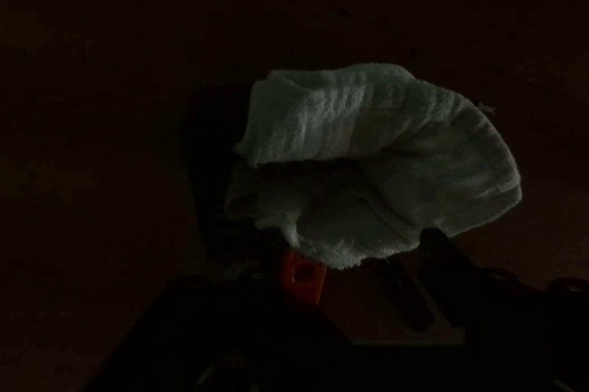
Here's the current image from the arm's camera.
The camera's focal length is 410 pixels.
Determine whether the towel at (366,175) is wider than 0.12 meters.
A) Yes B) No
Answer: A)
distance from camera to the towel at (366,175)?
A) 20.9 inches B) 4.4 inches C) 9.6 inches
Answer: C)
